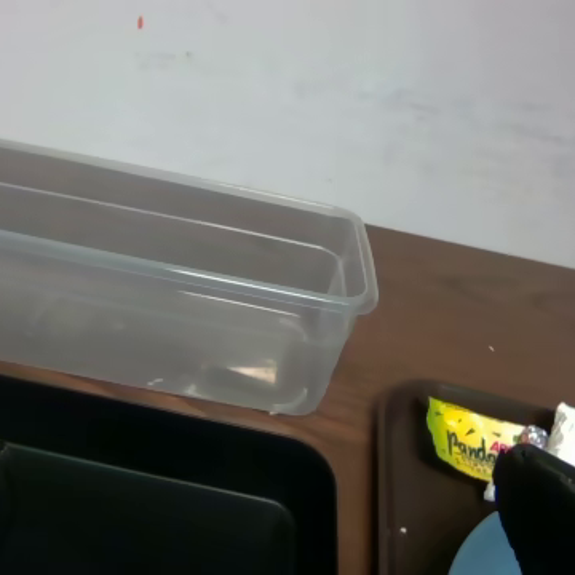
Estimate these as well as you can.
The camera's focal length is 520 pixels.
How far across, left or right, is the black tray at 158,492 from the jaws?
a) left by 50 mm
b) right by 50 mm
a
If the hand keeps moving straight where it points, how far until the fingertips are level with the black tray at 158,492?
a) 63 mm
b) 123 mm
b
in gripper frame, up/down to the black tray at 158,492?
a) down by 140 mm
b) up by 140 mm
a
